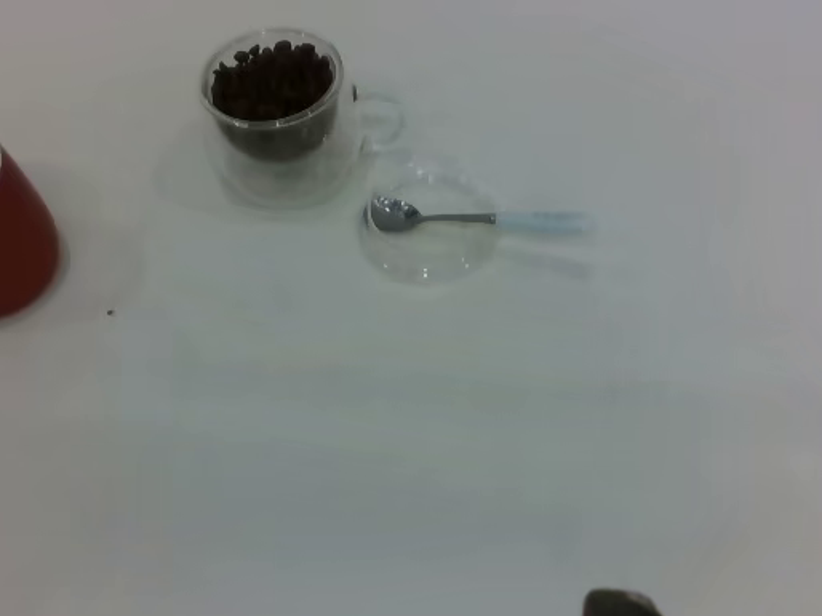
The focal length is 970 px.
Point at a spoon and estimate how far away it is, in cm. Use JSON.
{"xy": [394, 215], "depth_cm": 60.9}
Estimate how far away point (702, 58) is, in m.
0.662
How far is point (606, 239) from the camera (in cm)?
58.9
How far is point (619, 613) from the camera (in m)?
0.115
